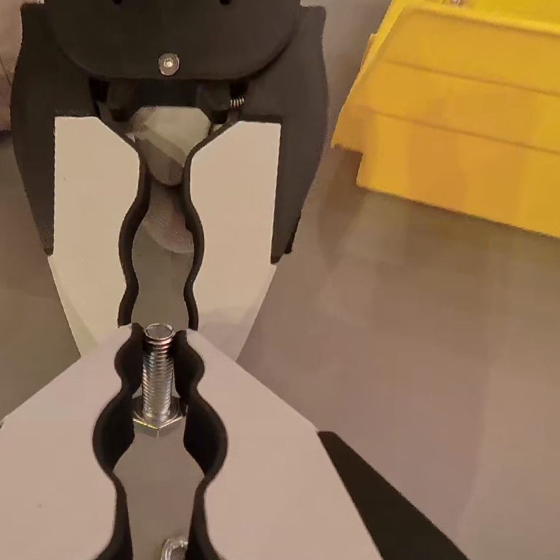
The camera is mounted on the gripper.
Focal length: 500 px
Weighing the point at (465, 25) against the bolt seen at (157, 384) for camera distance, the nearer is the bolt seen at (157, 384).
Weighing the point at (78, 132) against the point at (6, 72) for camera distance, the nearer is the point at (78, 132).
Weighing the point at (421, 18) against the point at (121, 296) for camera distance, the nearer is the point at (121, 296).
